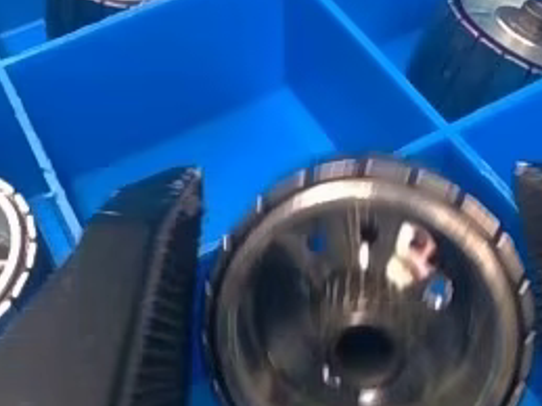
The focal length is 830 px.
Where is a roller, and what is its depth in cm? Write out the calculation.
Position in the image: (365, 319)
Edges: (208, 323), (532, 323)
Span in the image = 532 - 208 = 324 px
True span: about 3.6 cm
Depth = focal length * true span / span in the image = 830 * 3.6 / 324 = 9.2 cm
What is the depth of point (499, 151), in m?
0.137
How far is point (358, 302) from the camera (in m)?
0.093
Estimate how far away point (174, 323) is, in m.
0.076
